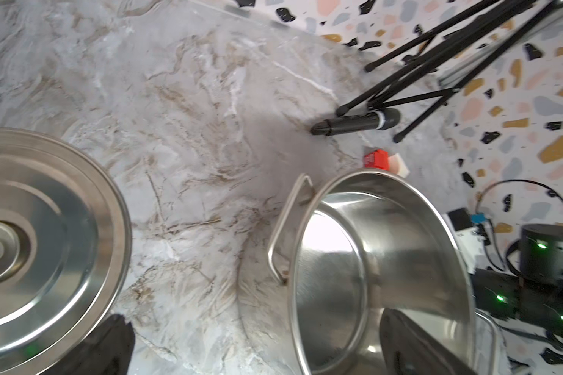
Q1. Which of the two, the handle seen at x=279, y=279 or the steel lid seen at x=14, y=235, is closer to the fingers of the gripper?
A1. the handle

Q2. How far left/right must the TCP travel to sit in line with the pot seen at x=360, y=250?
A2. right 188 mm

Q3. Forward distance along the gripper's axis, fingertips to the pot seen at x=360, y=250?
A3. 293 mm

